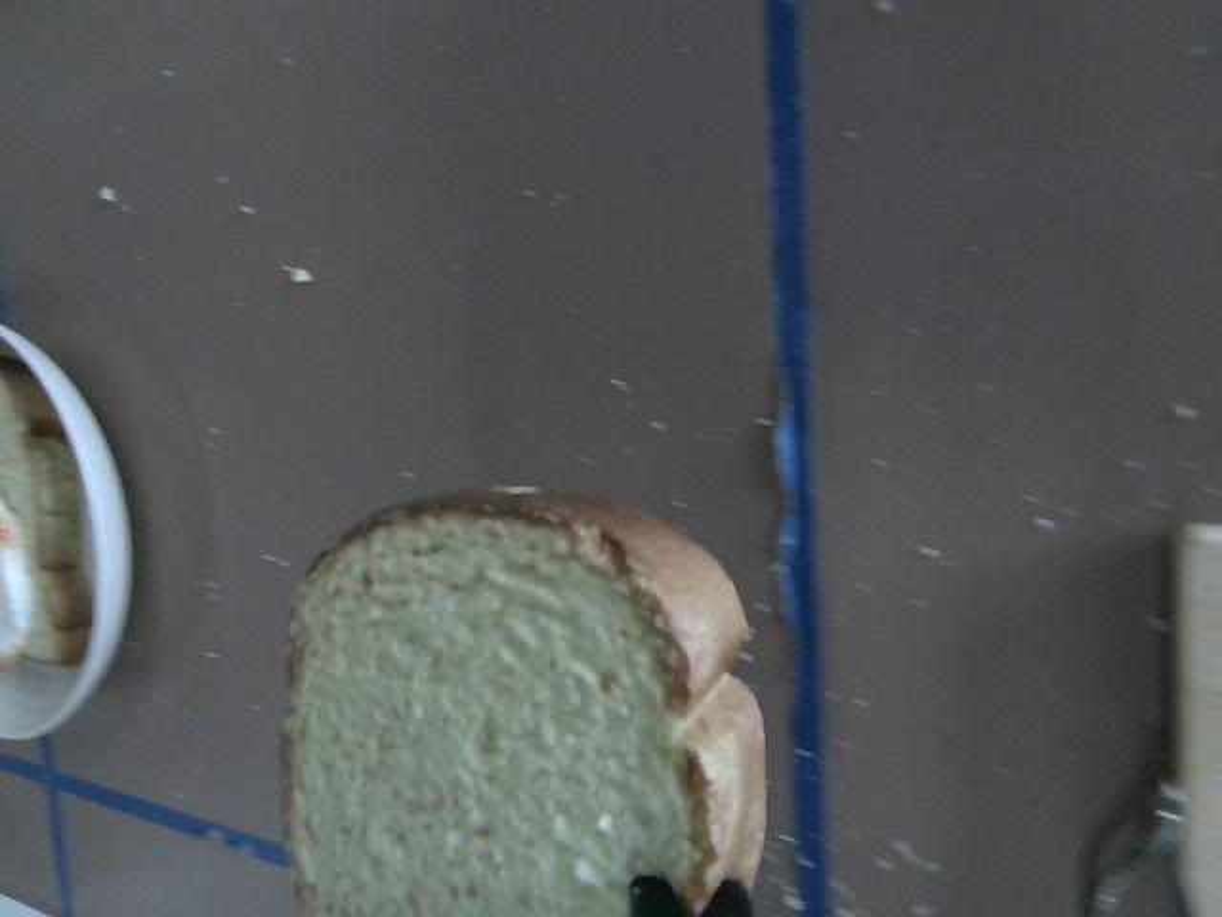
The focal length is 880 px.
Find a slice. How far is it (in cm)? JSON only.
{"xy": [524, 734], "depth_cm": 13.3}
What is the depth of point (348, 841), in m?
0.149
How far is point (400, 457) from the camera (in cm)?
32.4
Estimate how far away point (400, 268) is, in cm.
31.4
